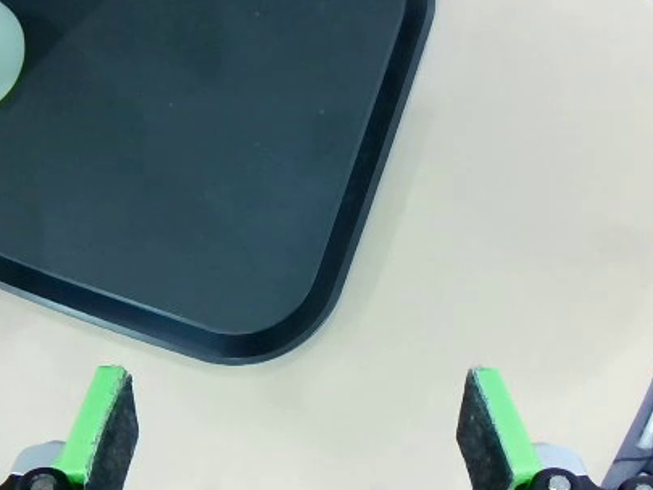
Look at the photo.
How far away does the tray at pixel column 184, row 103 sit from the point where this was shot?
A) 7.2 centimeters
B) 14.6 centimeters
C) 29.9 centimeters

C) 29.9 centimeters

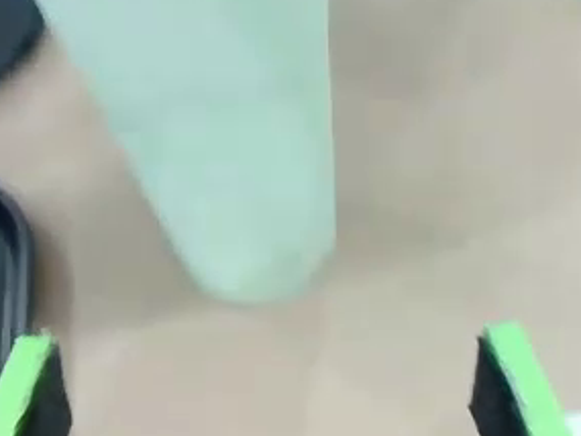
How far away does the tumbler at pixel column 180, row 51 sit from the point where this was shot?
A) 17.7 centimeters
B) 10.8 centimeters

A) 17.7 centimeters

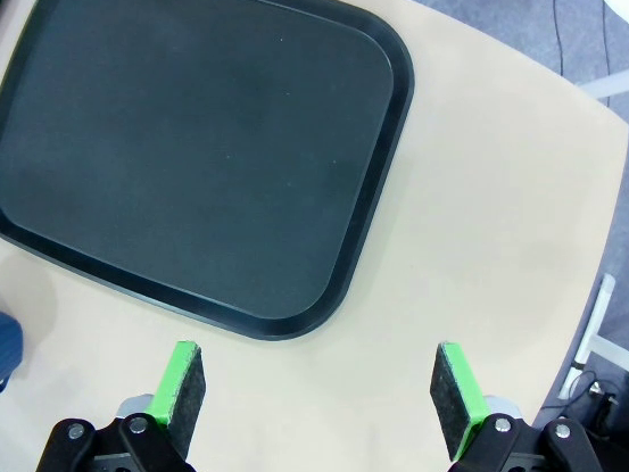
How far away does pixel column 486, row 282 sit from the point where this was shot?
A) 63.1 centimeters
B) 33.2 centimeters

B) 33.2 centimeters

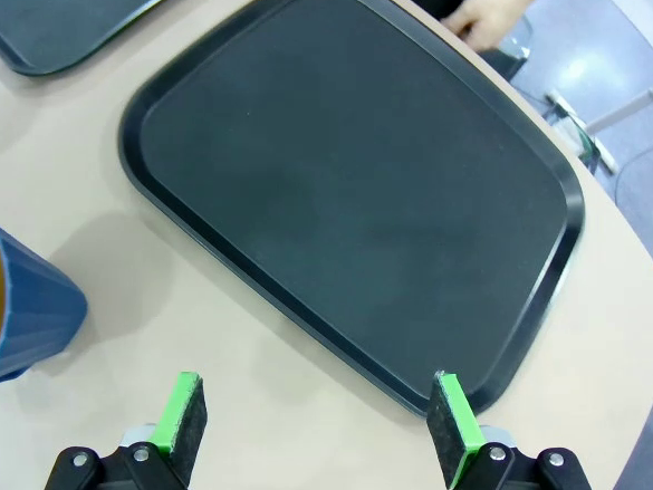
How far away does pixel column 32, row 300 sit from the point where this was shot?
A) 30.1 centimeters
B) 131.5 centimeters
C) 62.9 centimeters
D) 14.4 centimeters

D) 14.4 centimeters

